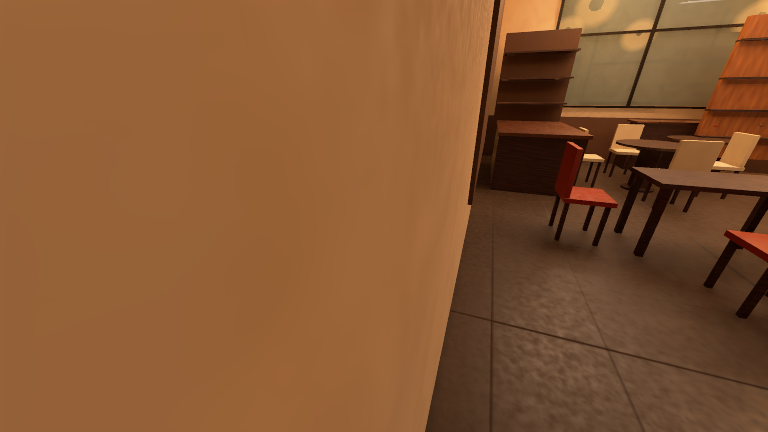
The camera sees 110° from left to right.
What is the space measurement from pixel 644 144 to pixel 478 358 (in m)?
4.819

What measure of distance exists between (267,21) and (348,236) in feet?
0.435

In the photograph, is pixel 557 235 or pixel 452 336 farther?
pixel 557 235

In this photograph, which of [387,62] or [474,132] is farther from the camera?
[474,132]

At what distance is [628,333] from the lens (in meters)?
1.850

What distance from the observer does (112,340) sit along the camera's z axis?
0.072 meters

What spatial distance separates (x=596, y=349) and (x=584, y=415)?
517mm

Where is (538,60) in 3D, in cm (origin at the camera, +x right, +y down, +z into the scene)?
(309.1, -311.1, 540.9)

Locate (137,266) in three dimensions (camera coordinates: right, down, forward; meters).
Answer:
(-0.069, 0.014, 0.075)

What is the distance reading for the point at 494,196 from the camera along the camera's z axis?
431.7cm

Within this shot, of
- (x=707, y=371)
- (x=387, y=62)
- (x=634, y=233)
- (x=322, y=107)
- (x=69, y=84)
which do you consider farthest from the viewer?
(x=634, y=233)

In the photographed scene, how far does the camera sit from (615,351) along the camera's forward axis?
5.647ft

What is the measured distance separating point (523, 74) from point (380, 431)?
676.0 cm

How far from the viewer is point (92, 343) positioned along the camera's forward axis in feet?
0.224

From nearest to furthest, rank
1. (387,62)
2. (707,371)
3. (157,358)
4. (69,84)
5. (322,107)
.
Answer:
(69,84)
(157,358)
(322,107)
(387,62)
(707,371)

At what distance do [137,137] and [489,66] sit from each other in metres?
2.310

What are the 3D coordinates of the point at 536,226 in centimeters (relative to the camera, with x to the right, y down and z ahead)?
(188.4, 13.0, 334.0)

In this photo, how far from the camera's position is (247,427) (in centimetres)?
12.6

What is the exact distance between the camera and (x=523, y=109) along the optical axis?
5817 millimetres

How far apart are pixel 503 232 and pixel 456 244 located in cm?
184.3

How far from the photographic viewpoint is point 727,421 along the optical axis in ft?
4.438

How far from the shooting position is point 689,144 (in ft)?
11.166

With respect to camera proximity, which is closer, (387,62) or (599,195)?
(387,62)
